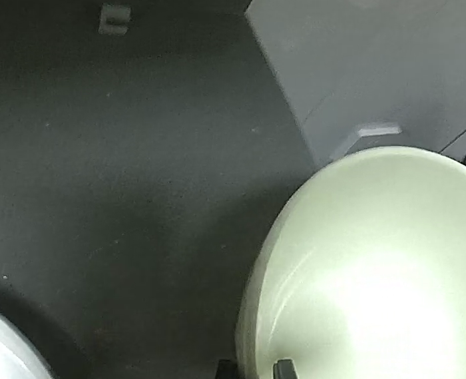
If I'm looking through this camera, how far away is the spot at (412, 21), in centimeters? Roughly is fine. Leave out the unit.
45

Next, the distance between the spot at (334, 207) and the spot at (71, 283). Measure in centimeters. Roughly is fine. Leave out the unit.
12

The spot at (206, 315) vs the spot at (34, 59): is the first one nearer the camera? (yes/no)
Yes

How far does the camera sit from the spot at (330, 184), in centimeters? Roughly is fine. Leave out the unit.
17

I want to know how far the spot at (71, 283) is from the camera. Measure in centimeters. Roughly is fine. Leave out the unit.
22

